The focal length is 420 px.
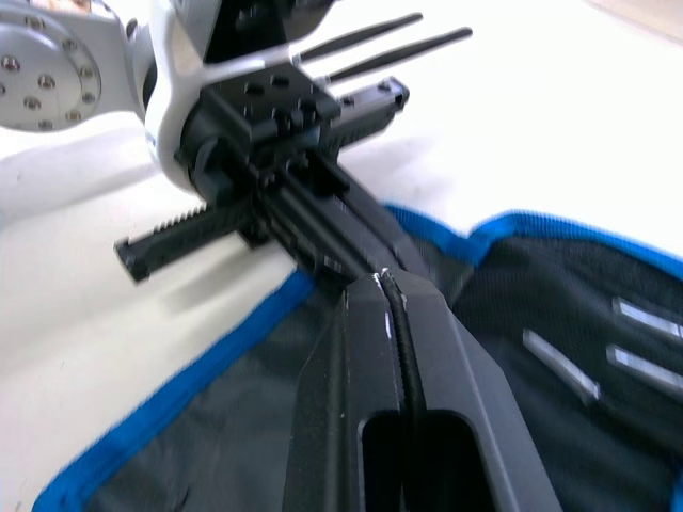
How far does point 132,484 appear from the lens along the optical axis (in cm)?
11.7

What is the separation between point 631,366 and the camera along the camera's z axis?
0.123m

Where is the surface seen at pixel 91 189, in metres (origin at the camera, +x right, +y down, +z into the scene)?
(-0.125, -0.031, 0.207)

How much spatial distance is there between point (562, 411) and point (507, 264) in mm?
52

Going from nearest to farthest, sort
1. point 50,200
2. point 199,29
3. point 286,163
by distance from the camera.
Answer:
point 199,29
point 286,163
point 50,200

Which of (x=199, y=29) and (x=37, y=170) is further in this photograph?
(x=37, y=170)

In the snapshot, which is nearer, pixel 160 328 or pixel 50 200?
pixel 160 328

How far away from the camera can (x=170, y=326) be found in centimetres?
15.2

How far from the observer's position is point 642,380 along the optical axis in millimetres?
120

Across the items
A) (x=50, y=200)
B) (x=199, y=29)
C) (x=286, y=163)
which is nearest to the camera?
(x=199, y=29)

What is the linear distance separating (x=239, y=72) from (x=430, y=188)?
0.089 meters

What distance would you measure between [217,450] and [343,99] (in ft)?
0.403

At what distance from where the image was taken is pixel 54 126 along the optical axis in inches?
6.75

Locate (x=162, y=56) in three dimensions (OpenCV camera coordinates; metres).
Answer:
(-0.053, -0.058, 0.122)

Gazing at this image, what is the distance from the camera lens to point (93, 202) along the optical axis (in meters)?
0.201

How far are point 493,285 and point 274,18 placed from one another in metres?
0.108

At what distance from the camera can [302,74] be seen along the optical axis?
145mm

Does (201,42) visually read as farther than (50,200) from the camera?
No

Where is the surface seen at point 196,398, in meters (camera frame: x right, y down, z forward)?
(-0.046, 0.047, 0.132)

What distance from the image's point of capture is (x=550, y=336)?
0.132m

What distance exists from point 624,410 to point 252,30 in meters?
0.147

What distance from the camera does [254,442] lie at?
0.120 metres
